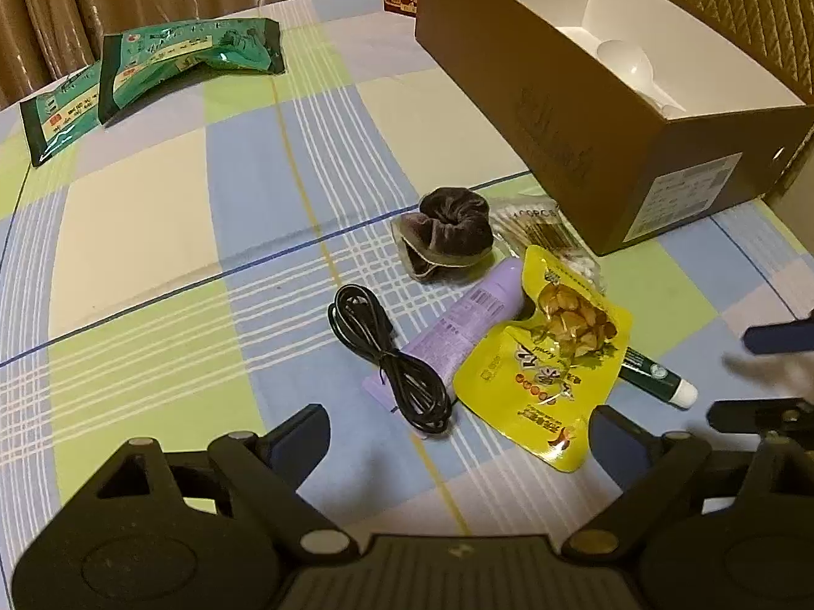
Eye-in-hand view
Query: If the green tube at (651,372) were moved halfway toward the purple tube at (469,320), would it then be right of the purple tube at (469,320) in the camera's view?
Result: yes
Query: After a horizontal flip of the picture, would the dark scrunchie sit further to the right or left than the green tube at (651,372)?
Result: right
